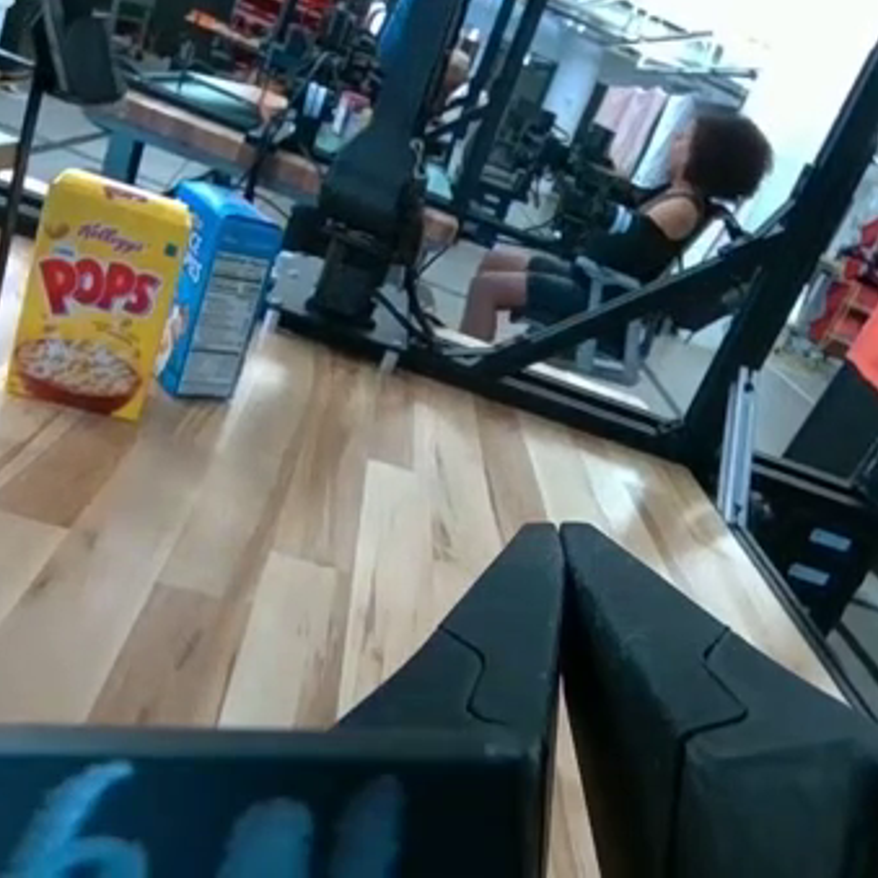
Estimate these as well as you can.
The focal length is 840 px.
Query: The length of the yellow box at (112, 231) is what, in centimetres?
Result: Maybe 12.7 centimetres.
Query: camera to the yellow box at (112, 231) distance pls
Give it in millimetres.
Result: About 442 millimetres.
